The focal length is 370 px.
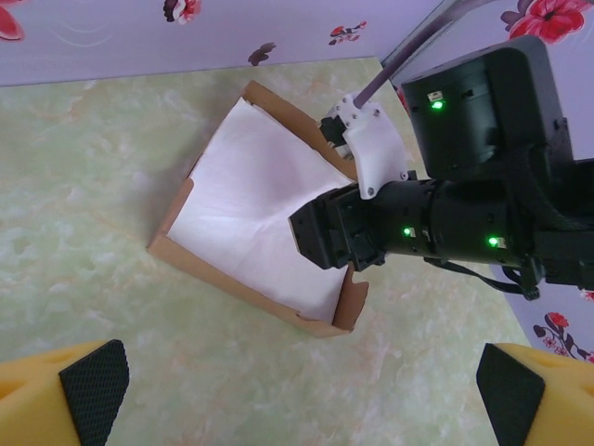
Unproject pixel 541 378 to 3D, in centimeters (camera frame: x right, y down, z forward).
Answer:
(4.8, 3.0, 7.0)

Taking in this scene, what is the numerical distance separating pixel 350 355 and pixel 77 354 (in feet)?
1.217

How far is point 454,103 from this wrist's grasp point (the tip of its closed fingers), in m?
0.155

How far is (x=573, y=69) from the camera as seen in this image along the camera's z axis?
1.643 ft

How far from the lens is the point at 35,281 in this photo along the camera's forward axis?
0.289m

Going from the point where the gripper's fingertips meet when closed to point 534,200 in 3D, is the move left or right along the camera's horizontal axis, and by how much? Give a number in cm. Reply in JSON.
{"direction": "right", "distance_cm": 11.7}

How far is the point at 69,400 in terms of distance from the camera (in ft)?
0.237

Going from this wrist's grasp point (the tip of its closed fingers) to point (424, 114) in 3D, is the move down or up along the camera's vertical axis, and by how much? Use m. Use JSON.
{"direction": "up", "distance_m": 0.090}

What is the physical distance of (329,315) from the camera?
1.281 ft

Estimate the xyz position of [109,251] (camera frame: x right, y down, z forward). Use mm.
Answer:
(-167, 26, 324)

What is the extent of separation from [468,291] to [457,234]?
38.4 cm

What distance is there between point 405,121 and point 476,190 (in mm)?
439

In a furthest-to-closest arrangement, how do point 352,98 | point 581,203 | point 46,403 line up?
point 352,98
point 581,203
point 46,403

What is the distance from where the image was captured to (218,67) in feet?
1.480

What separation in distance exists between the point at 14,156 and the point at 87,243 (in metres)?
0.096

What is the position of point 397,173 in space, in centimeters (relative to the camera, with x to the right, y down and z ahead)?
(8.2, -4.0, 29.6)

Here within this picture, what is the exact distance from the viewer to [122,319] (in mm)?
312

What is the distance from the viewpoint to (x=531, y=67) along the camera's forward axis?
17.2cm

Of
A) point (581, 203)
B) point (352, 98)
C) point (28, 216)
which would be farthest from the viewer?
point (28, 216)

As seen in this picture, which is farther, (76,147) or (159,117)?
(159,117)

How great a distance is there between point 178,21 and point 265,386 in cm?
36.4

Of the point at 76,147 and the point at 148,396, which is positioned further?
the point at 76,147

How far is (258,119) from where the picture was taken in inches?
16.51

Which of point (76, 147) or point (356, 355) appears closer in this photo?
point (76, 147)

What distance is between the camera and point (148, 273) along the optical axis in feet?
1.096

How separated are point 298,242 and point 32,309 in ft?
0.717

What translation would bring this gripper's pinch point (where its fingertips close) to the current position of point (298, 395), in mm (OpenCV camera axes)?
(0, 145, 273)
